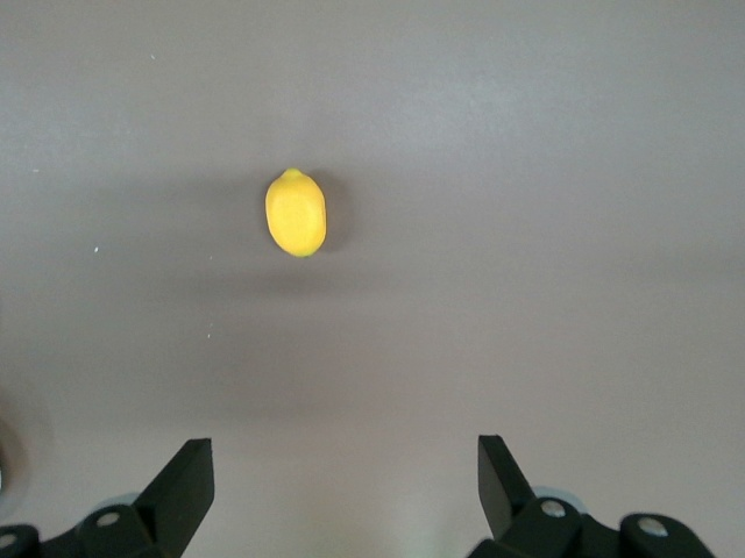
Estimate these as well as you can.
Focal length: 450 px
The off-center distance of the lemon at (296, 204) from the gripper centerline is 63 mm to the left.
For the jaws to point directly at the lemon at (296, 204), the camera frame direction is up.
